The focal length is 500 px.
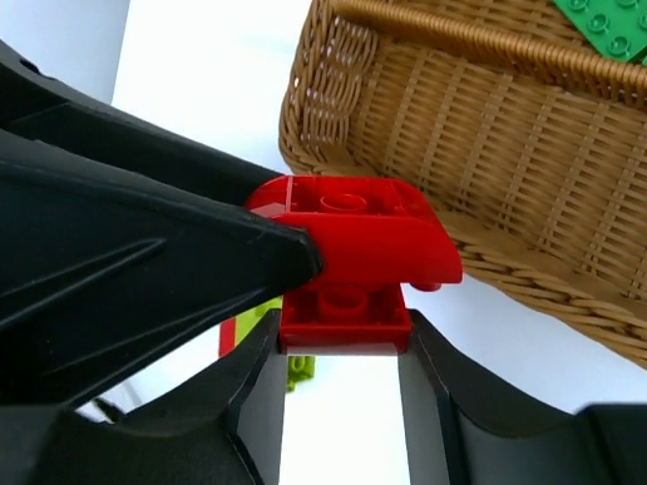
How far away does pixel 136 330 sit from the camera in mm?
115

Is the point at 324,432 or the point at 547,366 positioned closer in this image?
the point at 547,366

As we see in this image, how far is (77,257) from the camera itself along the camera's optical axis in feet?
0.343

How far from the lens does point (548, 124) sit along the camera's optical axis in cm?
25.9

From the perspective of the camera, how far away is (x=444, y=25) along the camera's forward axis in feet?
0.783

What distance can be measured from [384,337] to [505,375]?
0.185m

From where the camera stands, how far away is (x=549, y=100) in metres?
0.258

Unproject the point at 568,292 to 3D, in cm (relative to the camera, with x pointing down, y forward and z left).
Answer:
(2.2, 20.4, -10.5)

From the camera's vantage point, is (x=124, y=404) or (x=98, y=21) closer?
(x=124, y=404)

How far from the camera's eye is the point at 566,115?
0.832ft

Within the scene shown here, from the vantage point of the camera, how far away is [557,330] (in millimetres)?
261

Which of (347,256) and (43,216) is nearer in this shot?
(43,216)

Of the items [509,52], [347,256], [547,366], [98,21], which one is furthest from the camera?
[98,21]

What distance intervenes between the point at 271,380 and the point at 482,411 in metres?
0.049

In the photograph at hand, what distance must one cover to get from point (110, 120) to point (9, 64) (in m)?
0.026

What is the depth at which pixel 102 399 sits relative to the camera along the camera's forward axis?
1.776 feet

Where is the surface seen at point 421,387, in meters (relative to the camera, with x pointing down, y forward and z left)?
(0.029, 0.098, -0.020)

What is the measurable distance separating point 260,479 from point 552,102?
245mm

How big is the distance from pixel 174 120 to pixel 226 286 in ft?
1.366

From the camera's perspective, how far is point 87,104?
136mm

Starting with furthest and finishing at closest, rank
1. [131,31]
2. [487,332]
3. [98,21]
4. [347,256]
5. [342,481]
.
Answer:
[98,21], [131,31], [342,481], [487,332], [347,256]

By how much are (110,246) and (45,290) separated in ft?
0.050

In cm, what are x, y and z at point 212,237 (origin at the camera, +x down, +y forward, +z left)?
(-0.1, 11.0, 2.4)
